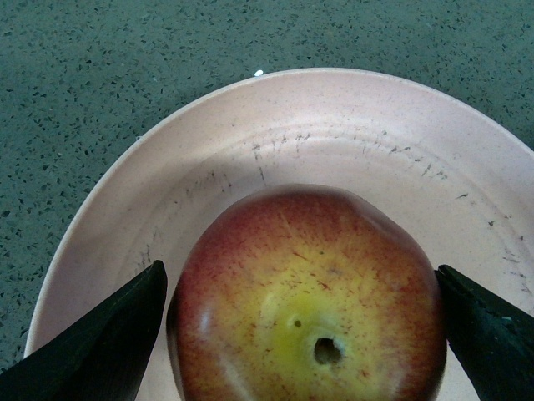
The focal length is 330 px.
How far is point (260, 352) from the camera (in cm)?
6.7
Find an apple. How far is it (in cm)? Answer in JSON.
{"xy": [306, 296], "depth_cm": 7.0}
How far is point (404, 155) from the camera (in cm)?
16.2
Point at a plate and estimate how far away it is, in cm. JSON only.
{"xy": [380, 137], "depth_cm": 16.1}
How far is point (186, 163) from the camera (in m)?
0.139
